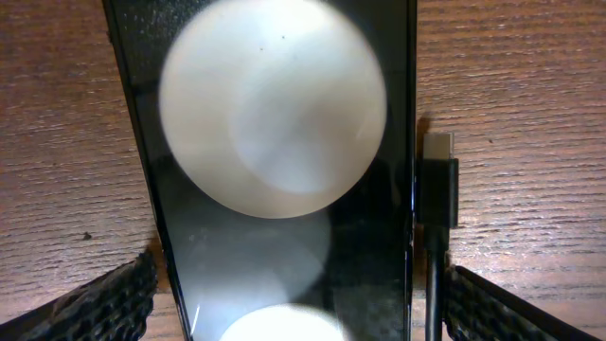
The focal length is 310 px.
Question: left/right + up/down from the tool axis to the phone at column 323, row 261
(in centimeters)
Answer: The horizontal and vertical correction to target the phone at column 323, row 261 is 0.7 cm to the right and 0.9 cm up.

